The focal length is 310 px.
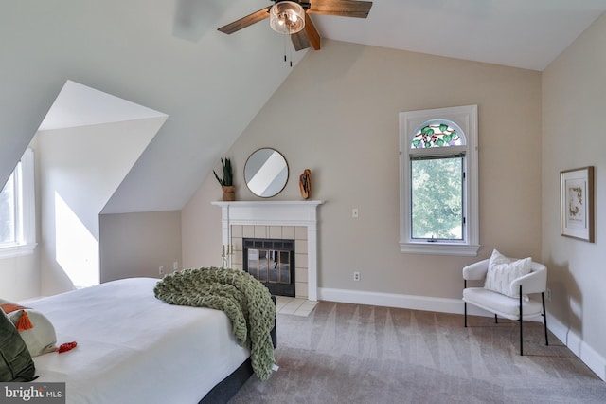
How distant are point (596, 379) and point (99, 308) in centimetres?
347

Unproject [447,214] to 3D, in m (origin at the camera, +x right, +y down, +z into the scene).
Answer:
(1.68, 0.15, 3.60)

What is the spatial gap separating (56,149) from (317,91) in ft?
11.2

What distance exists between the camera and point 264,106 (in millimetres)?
4281

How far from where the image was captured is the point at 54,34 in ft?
6.64

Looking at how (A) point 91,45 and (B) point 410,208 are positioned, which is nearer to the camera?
(A) point 91,45

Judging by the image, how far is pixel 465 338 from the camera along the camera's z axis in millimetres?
2918

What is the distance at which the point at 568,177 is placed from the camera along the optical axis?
2678 mm

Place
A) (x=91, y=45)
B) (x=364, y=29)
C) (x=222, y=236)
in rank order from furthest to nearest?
(x=222, y=236), (x=364, y=29), (x=91, y=45)

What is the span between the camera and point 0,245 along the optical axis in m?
3.75

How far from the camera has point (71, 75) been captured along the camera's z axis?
7.66 feet

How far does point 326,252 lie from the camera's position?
4035 mm

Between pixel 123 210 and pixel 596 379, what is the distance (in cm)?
482

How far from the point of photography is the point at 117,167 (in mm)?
3525

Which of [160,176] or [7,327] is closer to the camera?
[7,327]

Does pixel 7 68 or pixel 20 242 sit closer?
pixel 7 68

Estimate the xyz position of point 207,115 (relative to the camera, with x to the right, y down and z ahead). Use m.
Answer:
(-1.12, -1.02, 3.66)

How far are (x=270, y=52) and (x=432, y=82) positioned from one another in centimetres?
189

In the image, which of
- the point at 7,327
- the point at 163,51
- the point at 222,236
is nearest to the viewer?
the point at 7,327

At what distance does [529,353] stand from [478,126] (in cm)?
223

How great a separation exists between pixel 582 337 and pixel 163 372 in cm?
312

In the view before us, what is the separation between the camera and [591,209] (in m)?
2.40

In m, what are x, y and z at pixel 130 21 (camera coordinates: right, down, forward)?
(-1.25, -1.31, 2.25)
